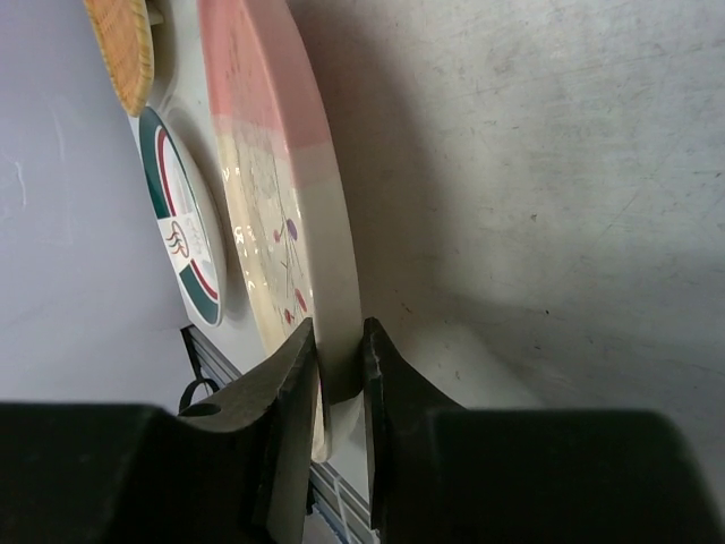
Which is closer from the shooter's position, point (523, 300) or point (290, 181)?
point (290, 181)

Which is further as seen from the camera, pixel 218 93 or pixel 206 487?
pixel 218 93

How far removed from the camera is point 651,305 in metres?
0.10

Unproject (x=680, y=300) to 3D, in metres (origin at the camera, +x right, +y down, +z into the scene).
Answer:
(0.068, 0.005, 0.094)

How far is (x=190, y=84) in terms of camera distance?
0.33m

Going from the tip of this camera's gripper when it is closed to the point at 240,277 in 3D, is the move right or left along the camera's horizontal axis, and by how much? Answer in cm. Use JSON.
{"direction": "left", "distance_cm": 9.6}

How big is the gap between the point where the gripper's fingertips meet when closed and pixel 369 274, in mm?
52

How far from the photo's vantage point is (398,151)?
0.510ft

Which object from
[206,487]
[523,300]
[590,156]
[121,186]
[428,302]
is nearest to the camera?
[206,487]

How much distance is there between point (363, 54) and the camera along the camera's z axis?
0.15 metres

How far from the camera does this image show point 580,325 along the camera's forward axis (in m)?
0.12

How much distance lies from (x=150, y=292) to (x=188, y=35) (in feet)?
1.57

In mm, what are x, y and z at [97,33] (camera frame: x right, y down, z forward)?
(-264, -245, 437)

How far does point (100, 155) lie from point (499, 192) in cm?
65.7

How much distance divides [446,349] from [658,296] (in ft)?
0.27

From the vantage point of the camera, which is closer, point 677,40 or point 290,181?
point 677,40

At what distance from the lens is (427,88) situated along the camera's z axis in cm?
13.5

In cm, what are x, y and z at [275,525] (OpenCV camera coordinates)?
(-1.4, 4.1, 7.2)

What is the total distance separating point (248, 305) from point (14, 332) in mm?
434

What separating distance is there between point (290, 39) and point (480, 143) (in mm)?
58

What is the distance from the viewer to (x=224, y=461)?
48mm

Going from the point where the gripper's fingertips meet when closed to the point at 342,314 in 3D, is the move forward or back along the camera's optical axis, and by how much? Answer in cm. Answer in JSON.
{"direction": "back", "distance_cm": 2.8}

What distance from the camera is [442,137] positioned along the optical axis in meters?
0.14

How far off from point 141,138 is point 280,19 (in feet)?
1.19

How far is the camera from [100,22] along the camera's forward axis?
1.396 ft

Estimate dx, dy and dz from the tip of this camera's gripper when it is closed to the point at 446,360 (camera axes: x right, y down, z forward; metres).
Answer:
(0.038, 0.015, 0.019)

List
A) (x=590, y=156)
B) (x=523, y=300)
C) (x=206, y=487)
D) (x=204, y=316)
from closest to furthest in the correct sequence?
(x=206, y=487)
(x=590, y=156)
(x=523, y=300)
(x=204, y=316)
